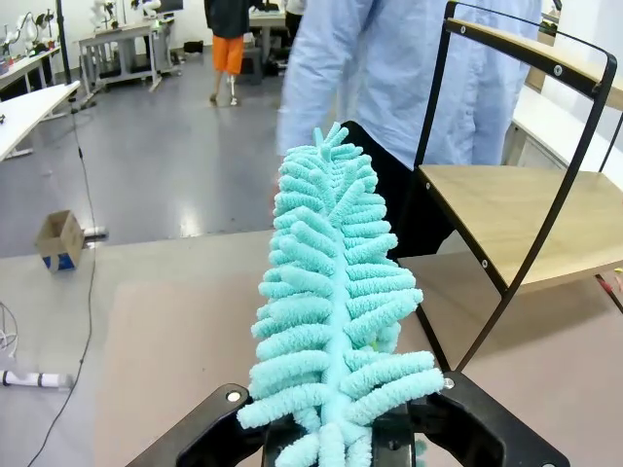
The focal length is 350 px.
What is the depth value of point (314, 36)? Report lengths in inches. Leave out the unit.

20.2

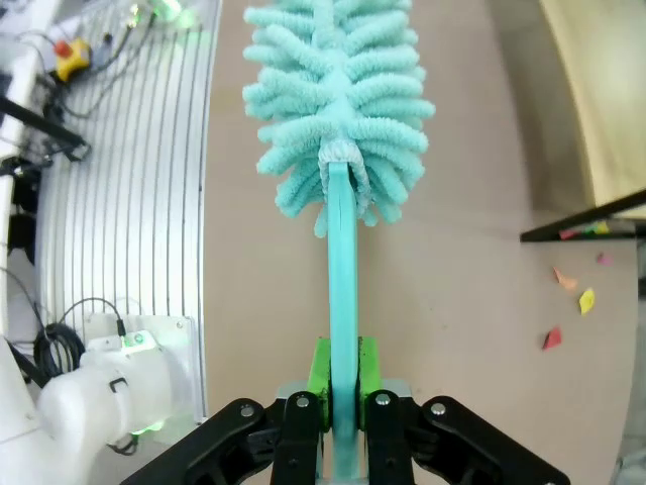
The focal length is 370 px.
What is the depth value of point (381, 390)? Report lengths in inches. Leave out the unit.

4.3

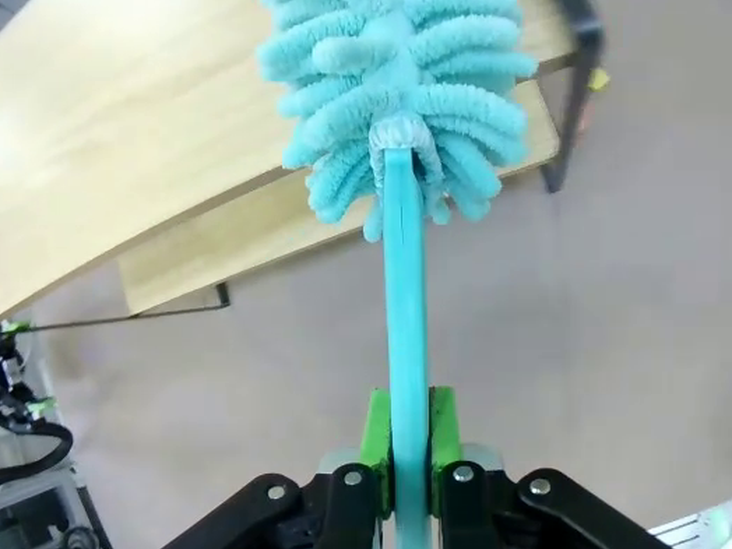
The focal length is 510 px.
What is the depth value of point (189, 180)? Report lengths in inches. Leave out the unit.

8.0

